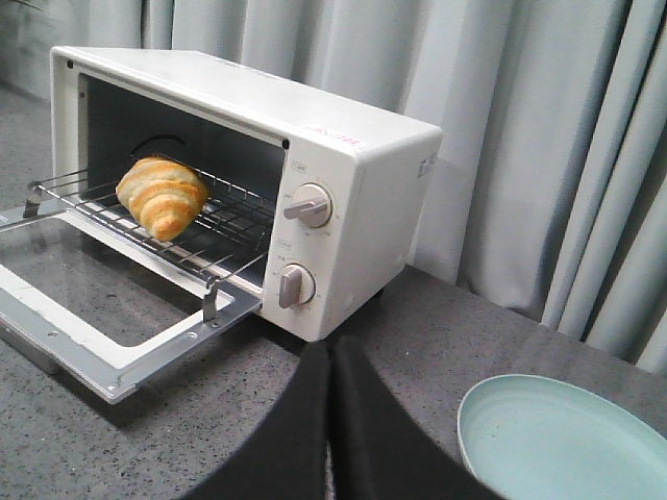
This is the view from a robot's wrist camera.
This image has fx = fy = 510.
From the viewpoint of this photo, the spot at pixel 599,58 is 56 centimeters away.
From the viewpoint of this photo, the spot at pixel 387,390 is 9 centimeters away.
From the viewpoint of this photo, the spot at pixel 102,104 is 56 centimeters away.
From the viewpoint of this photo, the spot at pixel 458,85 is 61 centimeters away.
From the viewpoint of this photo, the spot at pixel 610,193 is 57 centimeters away.
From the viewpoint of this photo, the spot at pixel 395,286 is 65 centimeters away.
